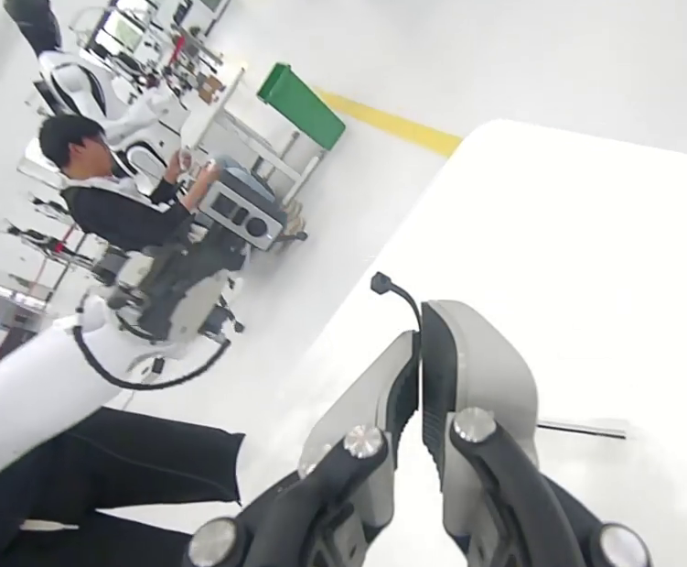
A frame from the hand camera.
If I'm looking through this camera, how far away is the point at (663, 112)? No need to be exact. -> 1.1 m
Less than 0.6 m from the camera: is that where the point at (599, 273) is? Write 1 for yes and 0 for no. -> 1
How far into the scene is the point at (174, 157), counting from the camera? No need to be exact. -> 2.5 m
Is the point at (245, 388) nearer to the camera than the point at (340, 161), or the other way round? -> the point at (245, 388)
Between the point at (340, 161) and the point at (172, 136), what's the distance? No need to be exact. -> 1.0 m
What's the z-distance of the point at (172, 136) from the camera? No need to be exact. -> 2.8 m
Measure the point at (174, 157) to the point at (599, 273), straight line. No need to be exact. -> 2.6 m
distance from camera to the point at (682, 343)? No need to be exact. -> 0.2 m
